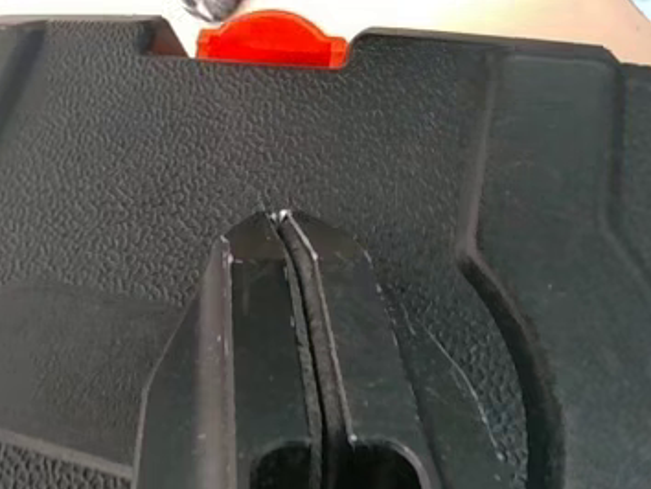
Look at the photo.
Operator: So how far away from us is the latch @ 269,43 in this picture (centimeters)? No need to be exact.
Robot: 13 cm
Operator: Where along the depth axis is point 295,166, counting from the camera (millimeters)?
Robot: 122 mm
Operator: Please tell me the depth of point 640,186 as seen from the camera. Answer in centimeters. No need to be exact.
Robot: 12 cm
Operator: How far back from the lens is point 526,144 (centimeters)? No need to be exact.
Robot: 12 cm
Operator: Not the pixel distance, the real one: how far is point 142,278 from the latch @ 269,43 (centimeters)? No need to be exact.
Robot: 5 cm
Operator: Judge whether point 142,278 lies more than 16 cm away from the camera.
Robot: No
